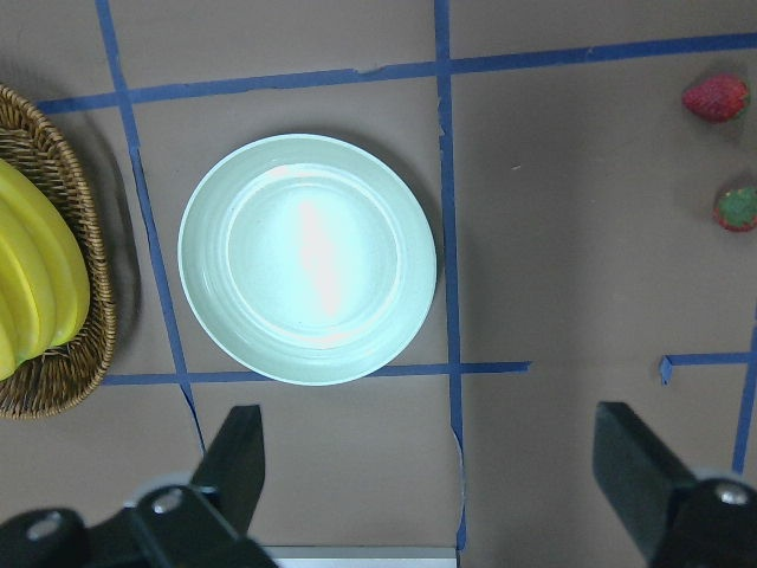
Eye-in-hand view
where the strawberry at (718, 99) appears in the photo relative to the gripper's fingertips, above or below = Above.
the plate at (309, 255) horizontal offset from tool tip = Left 0.079 metres.
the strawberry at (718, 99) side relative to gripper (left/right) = Right.
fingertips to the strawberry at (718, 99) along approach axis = 0.231 metres.
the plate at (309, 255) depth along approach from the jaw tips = 0.277 metres.
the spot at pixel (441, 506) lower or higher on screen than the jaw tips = Lower.
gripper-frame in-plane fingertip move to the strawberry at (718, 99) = Right 0.198 metres, up 0.113 metres.
